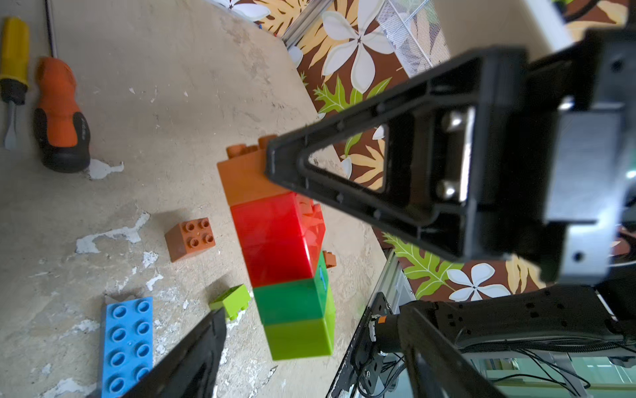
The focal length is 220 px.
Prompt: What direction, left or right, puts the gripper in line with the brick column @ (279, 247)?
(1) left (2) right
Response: 1

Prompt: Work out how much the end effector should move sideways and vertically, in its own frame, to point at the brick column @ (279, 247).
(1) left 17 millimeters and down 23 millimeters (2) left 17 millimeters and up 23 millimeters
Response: 2

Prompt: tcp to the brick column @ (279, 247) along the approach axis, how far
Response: 17 millimeters

